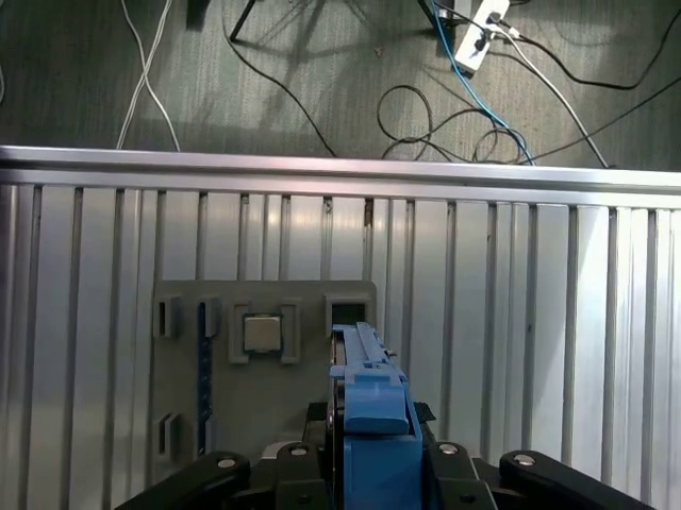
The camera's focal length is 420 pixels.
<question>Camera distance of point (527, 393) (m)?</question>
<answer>0.407 metres.</answer>
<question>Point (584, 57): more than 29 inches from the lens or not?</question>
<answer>Yes.</answer>
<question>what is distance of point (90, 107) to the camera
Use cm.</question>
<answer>125.0 centimetres.</answer>
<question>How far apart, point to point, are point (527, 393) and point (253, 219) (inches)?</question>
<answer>12.4 inches.</answer>
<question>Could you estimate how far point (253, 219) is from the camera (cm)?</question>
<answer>40.6 centimetres.</answer>
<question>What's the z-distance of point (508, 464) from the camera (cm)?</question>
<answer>10.9 centimetres.</answer>
